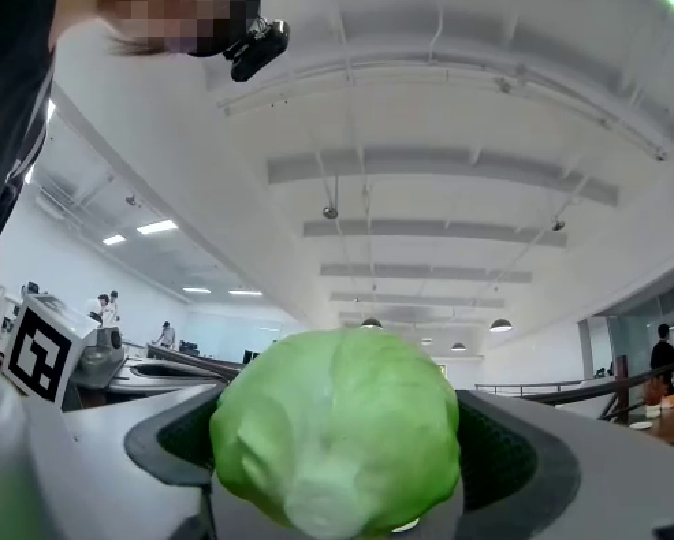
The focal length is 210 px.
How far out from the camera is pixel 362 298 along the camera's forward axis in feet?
21.07

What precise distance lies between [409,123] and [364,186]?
906 mm

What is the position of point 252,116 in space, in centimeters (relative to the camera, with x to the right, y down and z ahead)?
(-97.0, -178.1, 205.4)

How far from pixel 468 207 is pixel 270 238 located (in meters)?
3.26

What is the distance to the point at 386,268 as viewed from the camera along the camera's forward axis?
16.484 ft

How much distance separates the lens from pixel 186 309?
6.59 meters

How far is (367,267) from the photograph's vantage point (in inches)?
203.33

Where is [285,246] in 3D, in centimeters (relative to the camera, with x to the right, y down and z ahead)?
(-93.9, -42.8, 371.7)

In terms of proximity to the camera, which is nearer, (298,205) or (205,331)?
(298,205)

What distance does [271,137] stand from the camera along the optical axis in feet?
7.73

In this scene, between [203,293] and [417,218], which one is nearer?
[417,218]

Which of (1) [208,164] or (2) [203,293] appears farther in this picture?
(2) [203,293]

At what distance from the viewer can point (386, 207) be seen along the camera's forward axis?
3.42m

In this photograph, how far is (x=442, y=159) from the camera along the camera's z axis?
2.36m

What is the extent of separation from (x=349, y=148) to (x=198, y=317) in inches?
273.20

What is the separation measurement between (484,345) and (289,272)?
22.963 ft

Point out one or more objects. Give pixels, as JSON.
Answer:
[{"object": "cabbage", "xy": [338, 432]}]

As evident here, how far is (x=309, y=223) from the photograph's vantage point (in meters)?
4.10
